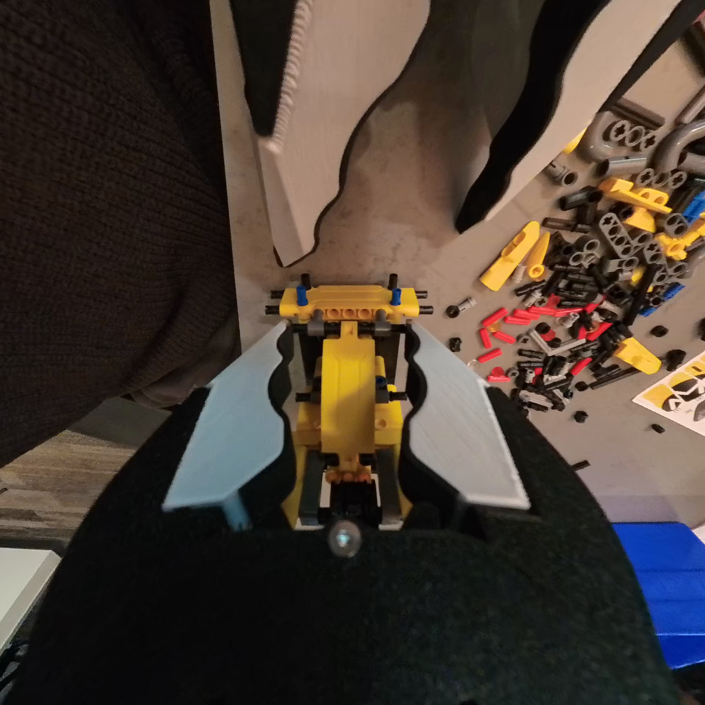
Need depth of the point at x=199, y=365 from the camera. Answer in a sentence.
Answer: Along the camera's viewing axis, the point at x=199, y=365 is 311 millimeters out.
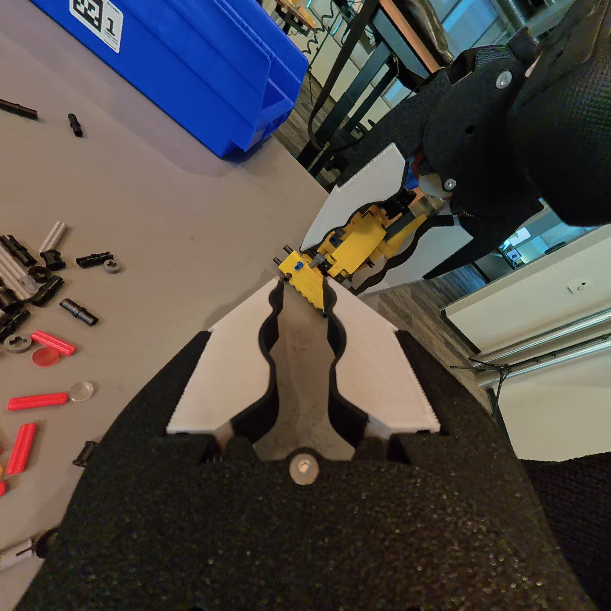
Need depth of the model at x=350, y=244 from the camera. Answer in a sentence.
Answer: Along the camera's viewing axis, the model at x=350, y=244 is 212 millimeters out.
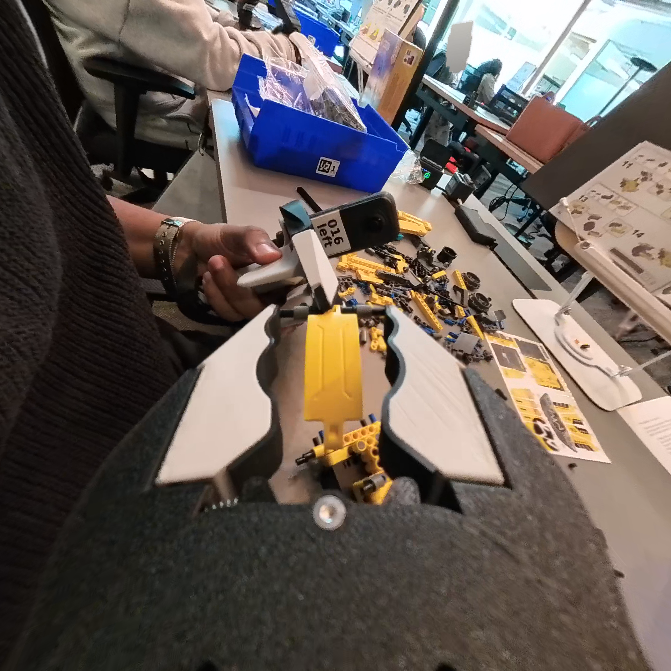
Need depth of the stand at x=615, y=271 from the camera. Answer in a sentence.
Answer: Along the camera's viewing axis, the stand at x=615, y=271 is 379 millimeters out.
